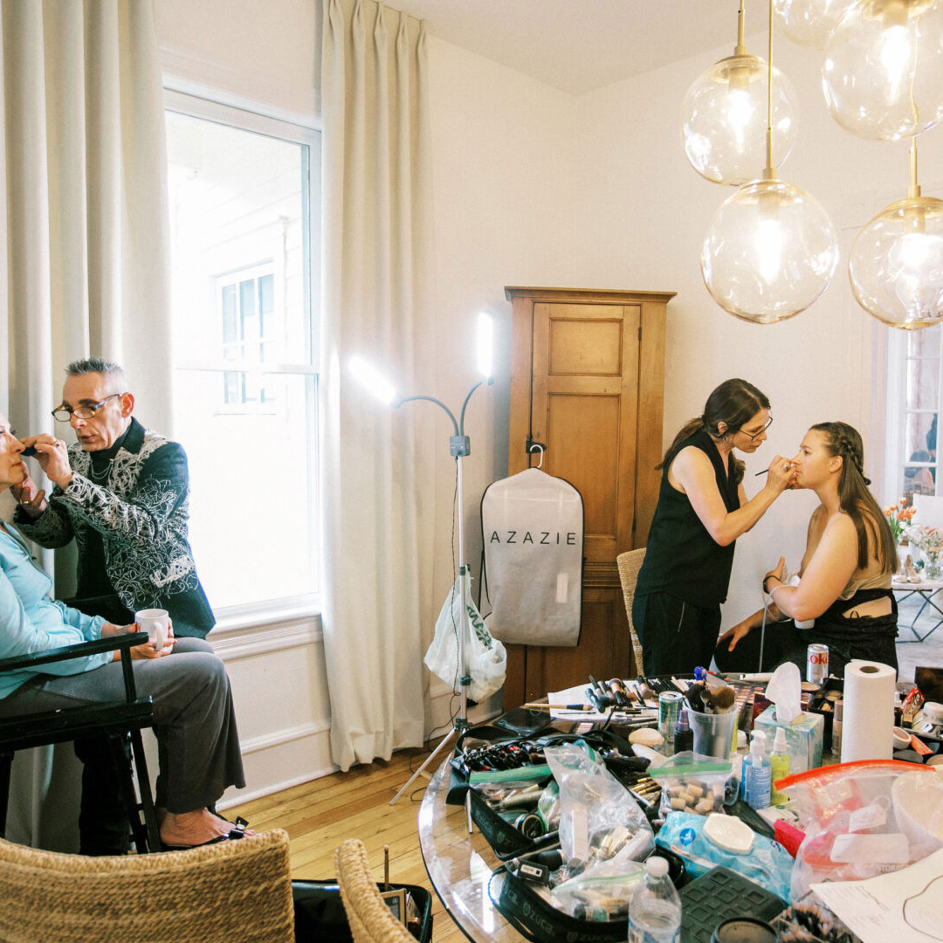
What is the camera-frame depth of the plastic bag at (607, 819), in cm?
118.1
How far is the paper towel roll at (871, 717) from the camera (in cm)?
138.5
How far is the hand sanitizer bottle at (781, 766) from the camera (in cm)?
146.0
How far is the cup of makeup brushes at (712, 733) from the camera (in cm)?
145.8
